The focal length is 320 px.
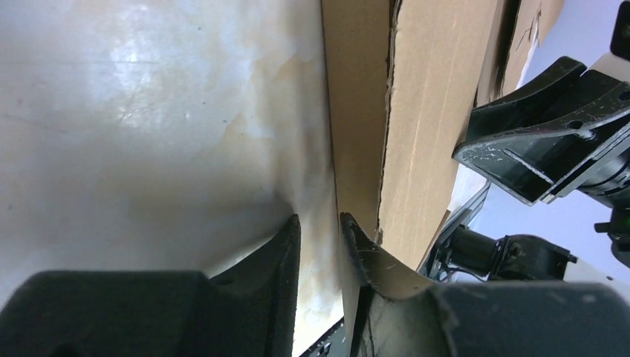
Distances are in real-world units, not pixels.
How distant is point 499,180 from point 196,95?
23.5 centimetres

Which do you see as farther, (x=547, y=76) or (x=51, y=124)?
(x=547, y=76)

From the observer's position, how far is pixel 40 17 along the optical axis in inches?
2.35

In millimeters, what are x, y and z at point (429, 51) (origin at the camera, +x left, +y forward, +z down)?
(-46, 135, -54)

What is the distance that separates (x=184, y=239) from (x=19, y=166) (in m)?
0.048

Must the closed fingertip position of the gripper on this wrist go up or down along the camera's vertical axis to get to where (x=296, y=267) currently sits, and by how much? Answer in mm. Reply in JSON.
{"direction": "down", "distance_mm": 19}

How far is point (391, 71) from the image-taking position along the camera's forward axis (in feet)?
0.361

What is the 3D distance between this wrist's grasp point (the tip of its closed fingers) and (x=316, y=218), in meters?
0.019

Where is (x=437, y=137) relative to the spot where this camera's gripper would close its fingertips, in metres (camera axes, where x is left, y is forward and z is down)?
(-0.071, 0.043, -0.044)

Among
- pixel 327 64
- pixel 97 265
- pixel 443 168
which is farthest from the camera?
pixel 443 168

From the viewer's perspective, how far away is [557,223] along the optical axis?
691 mm

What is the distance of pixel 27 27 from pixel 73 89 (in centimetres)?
1.2

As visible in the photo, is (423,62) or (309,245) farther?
(309,245)

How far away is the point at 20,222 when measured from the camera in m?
0.068

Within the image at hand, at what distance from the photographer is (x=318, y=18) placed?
0.118 metres

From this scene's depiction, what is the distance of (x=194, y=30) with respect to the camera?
83mm

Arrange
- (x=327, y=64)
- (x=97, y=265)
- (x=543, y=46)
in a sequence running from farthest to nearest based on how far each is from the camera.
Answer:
(x=543, y=46) > (x=327, y=64) > (x=97, y=265)

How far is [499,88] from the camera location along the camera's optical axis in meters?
0.419

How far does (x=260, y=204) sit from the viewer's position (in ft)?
0.421

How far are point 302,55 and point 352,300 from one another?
0.288 feet

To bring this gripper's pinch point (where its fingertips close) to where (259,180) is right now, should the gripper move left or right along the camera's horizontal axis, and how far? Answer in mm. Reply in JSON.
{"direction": "left", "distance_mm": 23}

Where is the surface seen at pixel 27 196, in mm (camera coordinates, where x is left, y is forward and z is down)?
(62, 67, 4)

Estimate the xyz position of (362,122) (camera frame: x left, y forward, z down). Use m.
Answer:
(-0.017, 0.130, -0.023)

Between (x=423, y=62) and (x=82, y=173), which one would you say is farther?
(x=423, y=62)

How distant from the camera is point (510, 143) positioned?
0.231 m

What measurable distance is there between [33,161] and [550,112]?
0.318 meters
